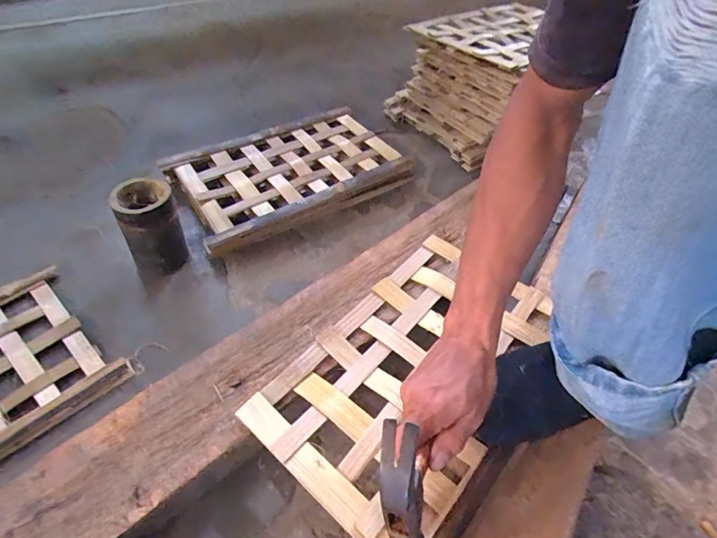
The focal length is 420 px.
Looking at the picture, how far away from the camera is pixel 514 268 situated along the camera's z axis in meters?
0.373

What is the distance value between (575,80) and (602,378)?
0.224 meters

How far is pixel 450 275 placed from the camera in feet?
1.813

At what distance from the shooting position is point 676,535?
40.5 centimetres

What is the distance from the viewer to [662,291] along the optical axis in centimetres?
21.3

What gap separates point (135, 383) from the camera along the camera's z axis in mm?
495

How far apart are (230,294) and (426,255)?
280 mm

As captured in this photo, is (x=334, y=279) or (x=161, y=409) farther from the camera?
(x=334, y=279)

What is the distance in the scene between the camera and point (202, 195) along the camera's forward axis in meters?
0.664

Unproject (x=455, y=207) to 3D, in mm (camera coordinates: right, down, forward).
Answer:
(151, -95, 645)

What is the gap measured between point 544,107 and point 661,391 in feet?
0.794

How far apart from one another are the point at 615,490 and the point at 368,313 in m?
0.315

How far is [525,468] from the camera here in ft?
1.279

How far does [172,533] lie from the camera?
39.0 cm

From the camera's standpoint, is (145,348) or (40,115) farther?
(40,115)

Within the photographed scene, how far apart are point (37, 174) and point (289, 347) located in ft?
2.582

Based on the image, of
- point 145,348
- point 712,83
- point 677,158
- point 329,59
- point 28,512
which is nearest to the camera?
point 712,83

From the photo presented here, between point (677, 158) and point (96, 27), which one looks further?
point (96, 27)

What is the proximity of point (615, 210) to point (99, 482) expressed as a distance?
456mm

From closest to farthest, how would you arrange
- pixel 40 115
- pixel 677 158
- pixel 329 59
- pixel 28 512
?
pixel 677 158
pixel 28 512
pixel 40 115
pixel 329 59

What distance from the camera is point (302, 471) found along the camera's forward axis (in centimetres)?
37.9

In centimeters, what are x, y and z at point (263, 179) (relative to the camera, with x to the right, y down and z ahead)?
(-16.1, -15.2, 70.8)

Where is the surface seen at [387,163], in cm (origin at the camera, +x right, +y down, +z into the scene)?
(4.9, -18.2, 71.8)
